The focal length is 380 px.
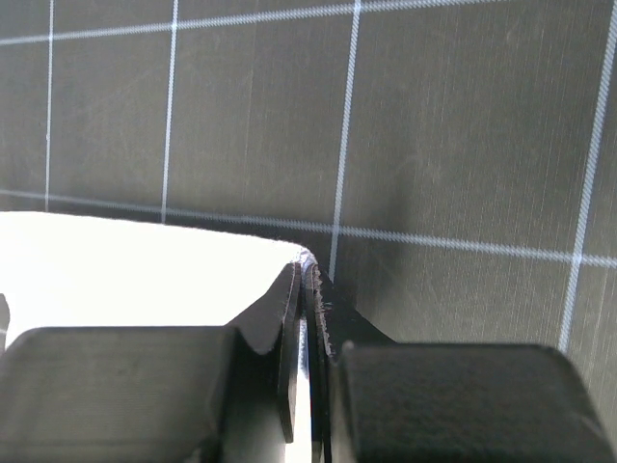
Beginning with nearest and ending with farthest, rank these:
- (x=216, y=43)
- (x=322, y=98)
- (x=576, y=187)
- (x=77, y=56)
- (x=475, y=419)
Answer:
(x=475, y=419) → (x=576, y=187) → (x=322, y=98) → (x=216, y=43) → (x=77, y=56)

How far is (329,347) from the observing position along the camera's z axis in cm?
7.2

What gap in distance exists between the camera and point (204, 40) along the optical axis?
21.2cm

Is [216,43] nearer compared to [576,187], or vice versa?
[576,187]

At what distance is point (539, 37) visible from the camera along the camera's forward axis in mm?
155

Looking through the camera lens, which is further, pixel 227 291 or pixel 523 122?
pixel 227 291

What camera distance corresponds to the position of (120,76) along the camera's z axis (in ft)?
0.771

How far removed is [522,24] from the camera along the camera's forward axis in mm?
157

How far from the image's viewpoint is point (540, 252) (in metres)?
0.159

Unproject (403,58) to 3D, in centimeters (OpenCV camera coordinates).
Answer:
(4.3, -8.0, 17.4)

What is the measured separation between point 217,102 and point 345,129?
0.253ft

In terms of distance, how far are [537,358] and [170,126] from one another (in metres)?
0.228

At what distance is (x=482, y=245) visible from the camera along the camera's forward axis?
167 mm

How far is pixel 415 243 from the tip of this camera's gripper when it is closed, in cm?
6.1

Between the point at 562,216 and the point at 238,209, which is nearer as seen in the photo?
the point at 562,216

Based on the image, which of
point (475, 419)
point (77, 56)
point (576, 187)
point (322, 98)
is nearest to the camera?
point (475, 419)

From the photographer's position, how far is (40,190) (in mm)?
266

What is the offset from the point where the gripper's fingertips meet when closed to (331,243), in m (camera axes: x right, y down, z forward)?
(0.013, -0.012, 0.042)

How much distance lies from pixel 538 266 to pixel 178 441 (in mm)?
168

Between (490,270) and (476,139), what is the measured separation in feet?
0.191

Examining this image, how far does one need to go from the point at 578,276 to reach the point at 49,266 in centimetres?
30.9

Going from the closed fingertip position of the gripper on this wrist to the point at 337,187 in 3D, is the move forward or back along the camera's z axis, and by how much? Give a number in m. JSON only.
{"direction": "forward", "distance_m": 0.040}

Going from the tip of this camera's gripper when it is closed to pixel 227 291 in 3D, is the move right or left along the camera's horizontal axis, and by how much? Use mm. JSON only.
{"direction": "left", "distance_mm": 47}

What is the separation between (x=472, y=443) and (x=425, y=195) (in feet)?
0.508

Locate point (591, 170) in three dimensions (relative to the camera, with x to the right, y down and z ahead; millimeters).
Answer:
(114, -25, 151)

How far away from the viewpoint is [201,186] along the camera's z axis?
0.218m

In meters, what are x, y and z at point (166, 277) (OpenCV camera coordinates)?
(-0.091, 0.029, 0.237)
